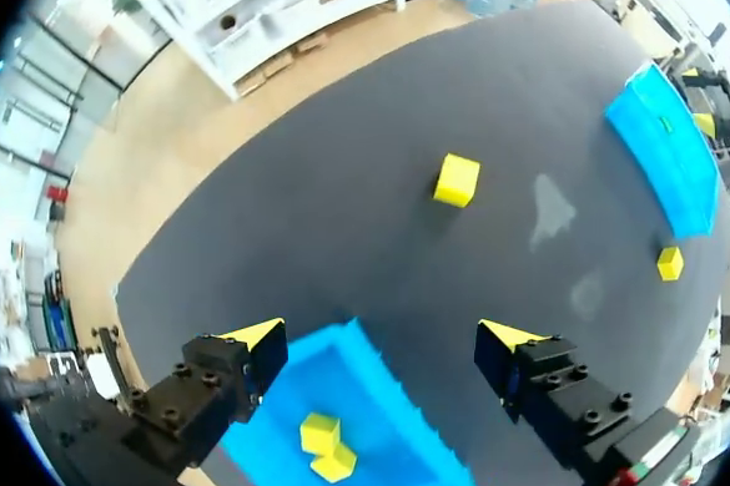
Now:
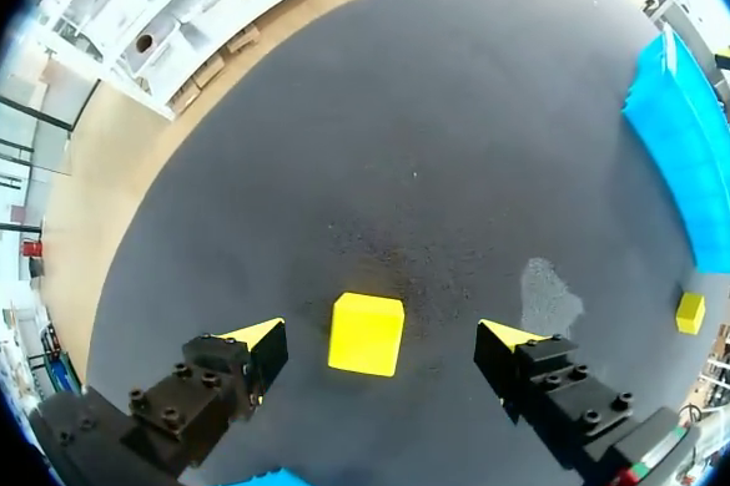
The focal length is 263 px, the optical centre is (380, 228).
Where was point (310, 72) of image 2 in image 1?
[426, 65]
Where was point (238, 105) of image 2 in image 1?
[382, 71]
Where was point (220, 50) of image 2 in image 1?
[290, 47]
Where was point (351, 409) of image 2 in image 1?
[433, 246]
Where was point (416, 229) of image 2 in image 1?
[480, 145]
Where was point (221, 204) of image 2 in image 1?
[369, 116]
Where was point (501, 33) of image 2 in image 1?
[529, 63]
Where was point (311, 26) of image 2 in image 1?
[424, 40]
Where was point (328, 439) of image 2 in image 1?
[410, 277]
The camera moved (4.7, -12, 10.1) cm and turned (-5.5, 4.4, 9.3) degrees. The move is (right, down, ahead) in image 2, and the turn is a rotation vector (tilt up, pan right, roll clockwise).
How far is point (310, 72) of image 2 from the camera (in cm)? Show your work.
In image 1: (426, 65)
Lens distortion: too large to triangulate
Depth by eye ≈ 14.4 cm
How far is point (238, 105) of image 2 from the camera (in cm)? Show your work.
In image 1: (382, 71)
Lens distortion: too large to triangulate
Depth by eye ≈ 14.4 cm
